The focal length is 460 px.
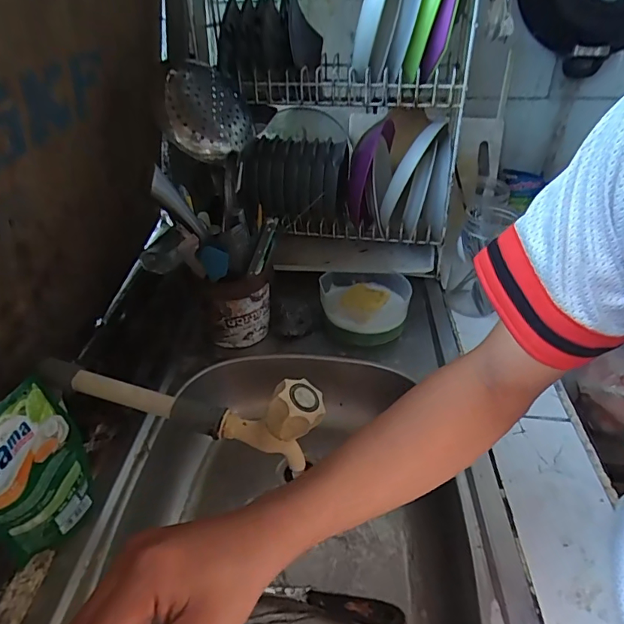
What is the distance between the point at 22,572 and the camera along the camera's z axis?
44.7 centimetres

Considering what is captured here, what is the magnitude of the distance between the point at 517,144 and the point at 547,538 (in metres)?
0.904

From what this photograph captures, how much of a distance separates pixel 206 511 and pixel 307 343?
28.1 centimetres

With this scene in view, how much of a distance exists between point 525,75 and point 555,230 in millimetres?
906

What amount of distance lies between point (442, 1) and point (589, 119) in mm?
658

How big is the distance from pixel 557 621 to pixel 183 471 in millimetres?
482

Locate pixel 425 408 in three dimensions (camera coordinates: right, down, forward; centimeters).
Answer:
(8.8, 7.5, 35.6)

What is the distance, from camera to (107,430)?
0.588m

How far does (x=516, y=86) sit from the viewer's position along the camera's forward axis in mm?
1021

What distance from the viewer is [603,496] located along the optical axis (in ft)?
1.719

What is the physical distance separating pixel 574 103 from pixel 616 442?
2.480 ft

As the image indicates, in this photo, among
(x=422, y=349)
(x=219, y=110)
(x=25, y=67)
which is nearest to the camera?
(x=25, y=67)

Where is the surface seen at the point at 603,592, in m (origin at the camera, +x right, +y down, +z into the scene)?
(0.277, 0.267, 0.439)

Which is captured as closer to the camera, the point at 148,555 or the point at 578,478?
the point at 148,555

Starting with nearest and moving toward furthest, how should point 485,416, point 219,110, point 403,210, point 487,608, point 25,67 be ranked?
1. point 485,416
2. point 487,608
3. point 25,67
4. point 219,110
5. point 403,210

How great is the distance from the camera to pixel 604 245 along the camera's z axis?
274 mm

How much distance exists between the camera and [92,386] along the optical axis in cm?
47.1

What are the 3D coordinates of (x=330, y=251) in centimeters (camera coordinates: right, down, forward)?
(3.7, -12.0, 91.6)

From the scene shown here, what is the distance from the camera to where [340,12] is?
98.3cm

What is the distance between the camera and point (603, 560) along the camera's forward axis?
46.5 centimetres

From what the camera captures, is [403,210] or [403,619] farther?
[403,210]

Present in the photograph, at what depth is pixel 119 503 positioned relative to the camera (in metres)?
0.515
